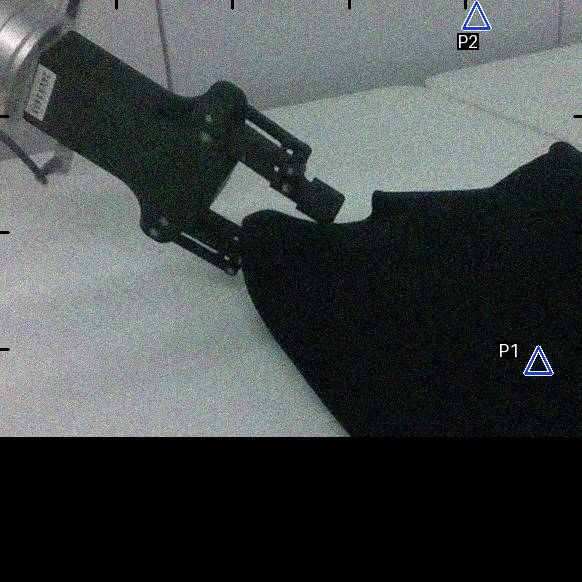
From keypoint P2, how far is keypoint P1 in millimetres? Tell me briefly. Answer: Estimated: 542 millimetres.
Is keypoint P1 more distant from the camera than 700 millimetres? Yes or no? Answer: No
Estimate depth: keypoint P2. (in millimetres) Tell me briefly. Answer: I'd estimate 839 millimetres.
